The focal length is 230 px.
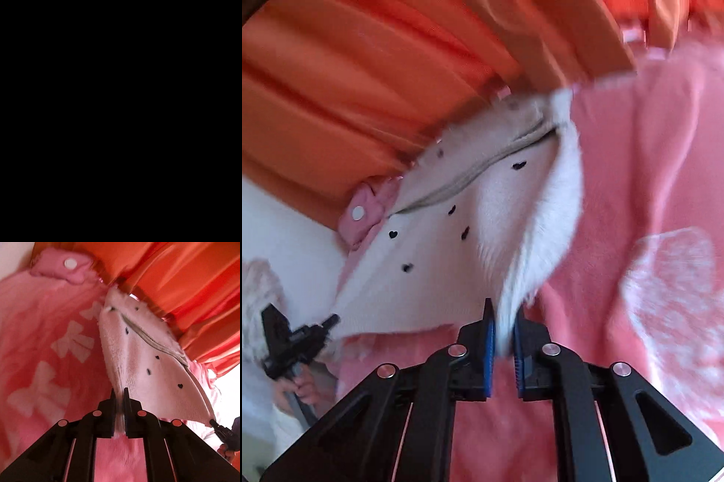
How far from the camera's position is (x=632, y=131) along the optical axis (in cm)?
23.1

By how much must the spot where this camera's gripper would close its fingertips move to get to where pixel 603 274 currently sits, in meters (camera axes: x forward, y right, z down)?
(0.066, 0.099, -0.007)

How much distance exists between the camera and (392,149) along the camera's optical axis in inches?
23.62

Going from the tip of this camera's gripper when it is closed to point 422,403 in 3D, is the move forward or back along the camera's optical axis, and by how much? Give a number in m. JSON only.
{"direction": "back", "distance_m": 0.074}

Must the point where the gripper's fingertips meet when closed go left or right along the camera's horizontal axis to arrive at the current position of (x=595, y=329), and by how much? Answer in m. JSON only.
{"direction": "right", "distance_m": 0.083}

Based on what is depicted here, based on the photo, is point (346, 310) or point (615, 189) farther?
point (346, 310)

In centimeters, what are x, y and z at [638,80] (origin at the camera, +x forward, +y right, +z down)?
(25.4, 26.1, -28.8)

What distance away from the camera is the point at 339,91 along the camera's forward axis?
38.0 cm

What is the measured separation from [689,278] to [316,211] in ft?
3.26

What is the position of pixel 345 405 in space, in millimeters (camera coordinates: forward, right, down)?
(49, -47, 52)

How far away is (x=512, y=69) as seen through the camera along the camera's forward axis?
0.38 m

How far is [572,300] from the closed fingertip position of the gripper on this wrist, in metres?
0.10

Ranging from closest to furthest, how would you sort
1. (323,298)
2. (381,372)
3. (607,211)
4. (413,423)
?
(413,423) < (381,372) < (607,211) < (323,298)

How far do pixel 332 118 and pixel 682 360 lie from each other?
76.4 centimetres

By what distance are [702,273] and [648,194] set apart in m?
0.10

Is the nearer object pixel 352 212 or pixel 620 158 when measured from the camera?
pixel 620 158

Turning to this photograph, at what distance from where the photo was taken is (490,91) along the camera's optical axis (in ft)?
1.57

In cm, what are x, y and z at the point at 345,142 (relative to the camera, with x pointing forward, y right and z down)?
(51.2, -39.2, -27.3)

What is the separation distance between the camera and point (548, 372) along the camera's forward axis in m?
0.07

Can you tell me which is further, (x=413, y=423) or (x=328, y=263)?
(x=328, y=263)

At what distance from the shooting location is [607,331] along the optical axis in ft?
0.54

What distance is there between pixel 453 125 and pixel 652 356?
634 mm

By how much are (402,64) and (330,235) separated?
0.70 m

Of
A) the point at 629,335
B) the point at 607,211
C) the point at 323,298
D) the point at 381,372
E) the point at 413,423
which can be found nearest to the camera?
the point at 413,423

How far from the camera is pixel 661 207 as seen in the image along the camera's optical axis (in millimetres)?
175

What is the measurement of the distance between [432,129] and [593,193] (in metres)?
0.49

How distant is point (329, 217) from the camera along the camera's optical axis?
74.0 centimetres
